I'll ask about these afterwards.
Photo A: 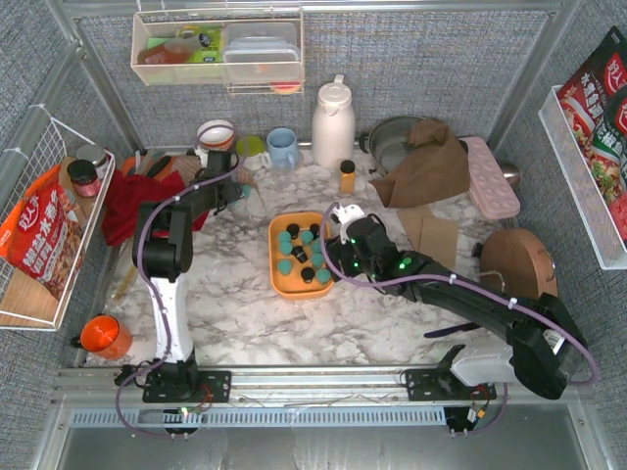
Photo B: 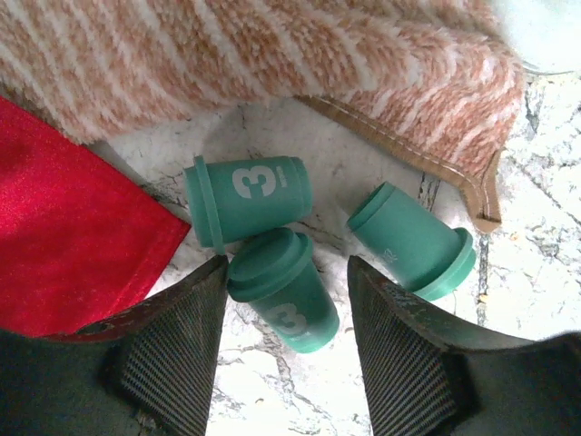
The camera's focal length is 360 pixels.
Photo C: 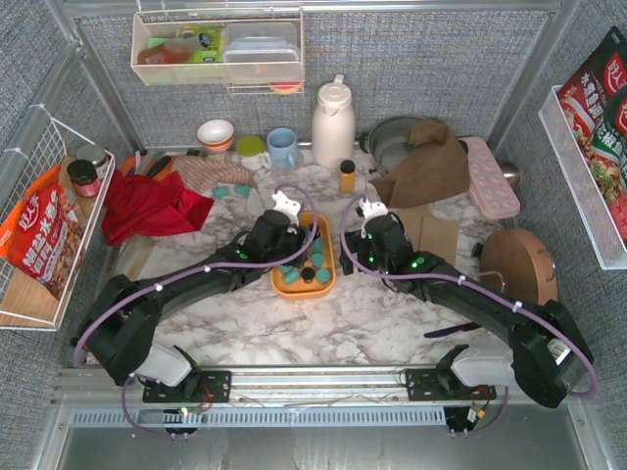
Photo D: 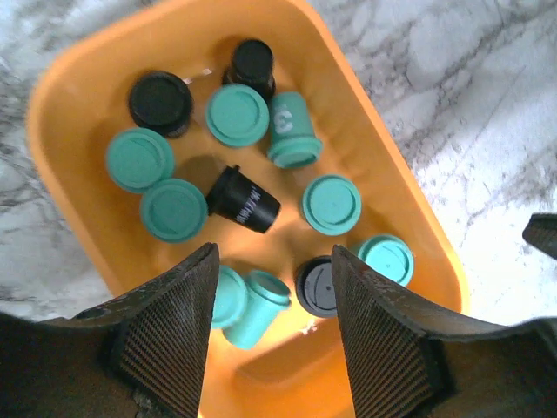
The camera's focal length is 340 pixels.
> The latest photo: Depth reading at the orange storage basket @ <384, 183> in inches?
8.1 in.
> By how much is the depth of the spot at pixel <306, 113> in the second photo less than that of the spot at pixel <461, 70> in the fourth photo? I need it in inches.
4.7 in.
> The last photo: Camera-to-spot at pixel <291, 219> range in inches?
9.5 in.
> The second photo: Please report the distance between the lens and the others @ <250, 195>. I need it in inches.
4.8 in.
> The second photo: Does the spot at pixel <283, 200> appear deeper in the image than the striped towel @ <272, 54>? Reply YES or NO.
YES.
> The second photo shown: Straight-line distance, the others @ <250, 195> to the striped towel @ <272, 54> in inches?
1.8 in.
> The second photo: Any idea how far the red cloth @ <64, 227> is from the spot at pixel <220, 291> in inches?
2.7 in.
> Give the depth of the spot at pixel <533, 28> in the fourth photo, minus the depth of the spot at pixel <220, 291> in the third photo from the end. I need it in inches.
5.5 in.
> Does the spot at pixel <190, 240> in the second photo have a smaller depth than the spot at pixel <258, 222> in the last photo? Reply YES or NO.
YES.
